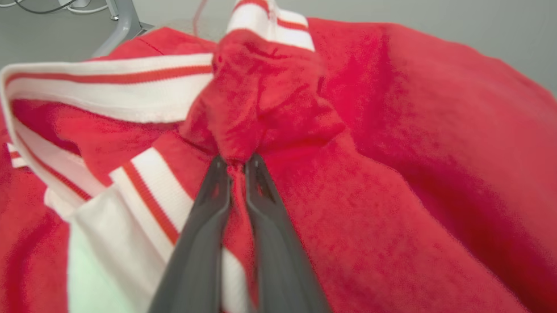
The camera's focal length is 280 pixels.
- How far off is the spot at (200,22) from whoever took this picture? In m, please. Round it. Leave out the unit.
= 0.58
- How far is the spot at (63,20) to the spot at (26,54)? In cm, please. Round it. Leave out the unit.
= 16
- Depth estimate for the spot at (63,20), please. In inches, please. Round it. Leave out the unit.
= 29
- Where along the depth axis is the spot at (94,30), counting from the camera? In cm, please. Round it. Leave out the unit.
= 73
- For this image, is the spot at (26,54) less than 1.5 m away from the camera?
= yes
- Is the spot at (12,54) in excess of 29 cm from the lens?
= yes
